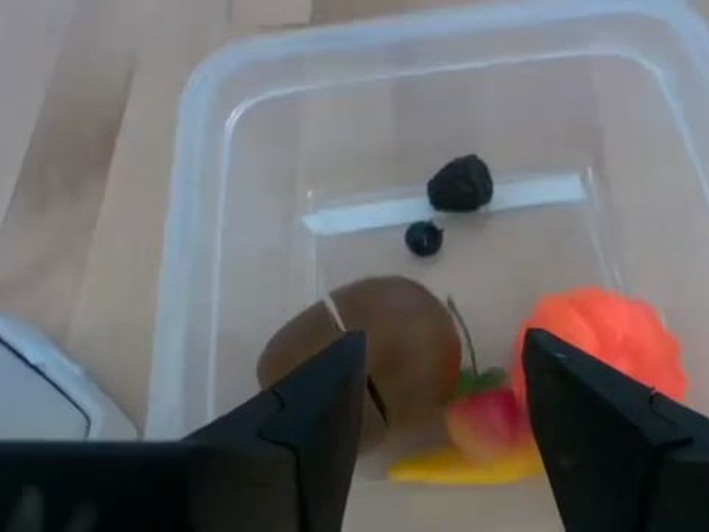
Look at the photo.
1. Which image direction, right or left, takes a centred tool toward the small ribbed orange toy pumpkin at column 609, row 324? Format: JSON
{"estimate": "right"}
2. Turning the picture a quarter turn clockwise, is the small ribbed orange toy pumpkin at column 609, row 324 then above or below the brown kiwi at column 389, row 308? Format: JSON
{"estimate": "below"}
